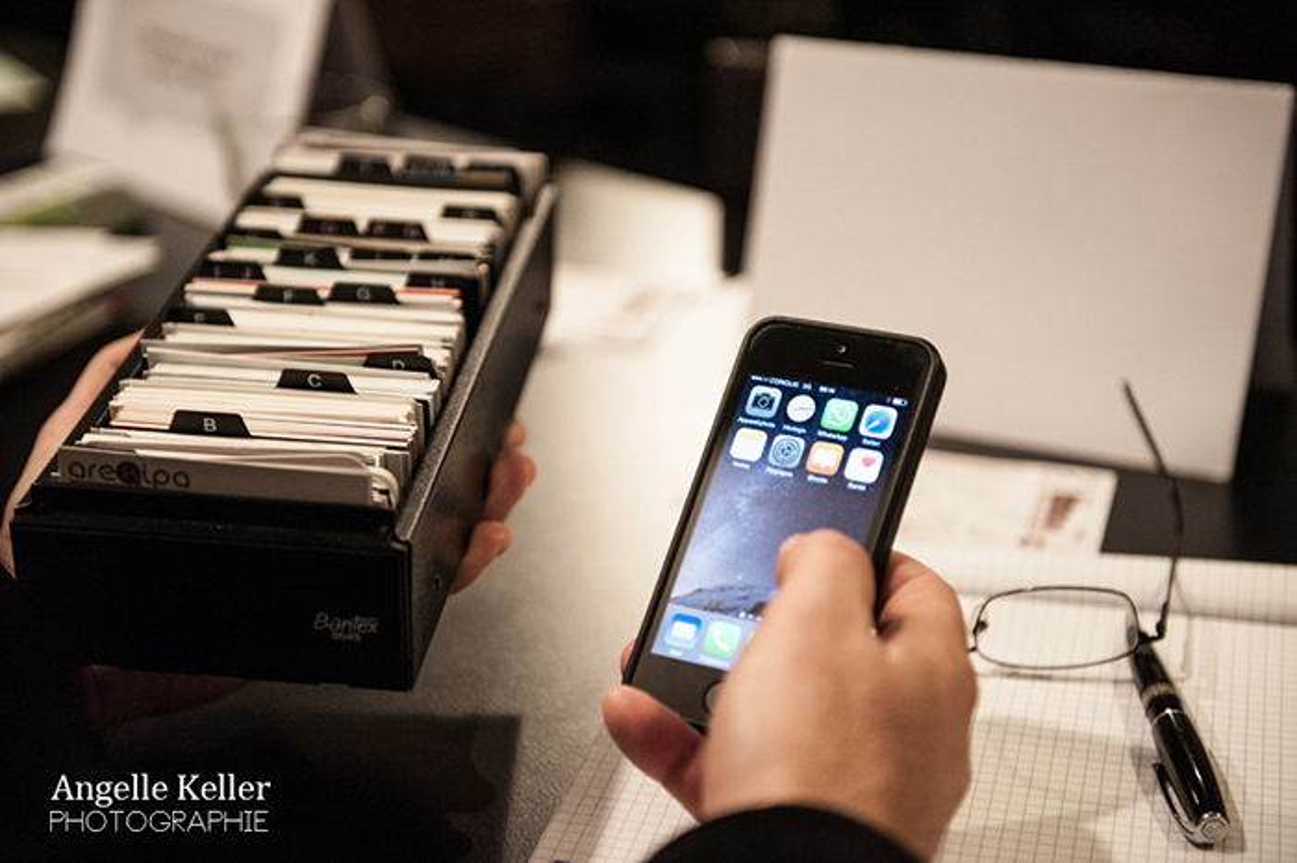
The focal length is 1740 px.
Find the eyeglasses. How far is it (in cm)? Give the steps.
Location: (1073, 612)
Opposite edges: (1007, 667), (1181, 508)
Span in the image = sqrt((1181 - 1007)^2 + (667 - 508)^2) = 236 px
Actual span: about 8.0 cm
Depth = focal length * actual span / span in the image = 1740 * 8.0 / 236 = 59.0 cm
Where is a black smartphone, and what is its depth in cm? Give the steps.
Location: (784, 486)
Opposite edges: (647, 689), (888, 334)
Span in the image = sqrt((888 - 647)^2 + (689 - 334)^2) = 429 px
Actual span: about 13.2 cm
Depth = focal length * actual span / span in the image = 1740 * 13.2 / 429 = 53.5 cm
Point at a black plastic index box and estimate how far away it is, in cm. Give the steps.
Location: (288, 549)
Opposite edges: (58, 649), (547, 312)
Span in the image = sqrt((547 - 58)^2 + (649 - 312)^2) = 594 px
Actual span: about 17.4 cm
Depth = focal length * actual span / span in the image = 1740 * 17.4 / 594 = 51.0 cm
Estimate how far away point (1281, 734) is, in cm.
54.8
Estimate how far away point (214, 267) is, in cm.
59.9
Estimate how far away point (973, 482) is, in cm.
70.0
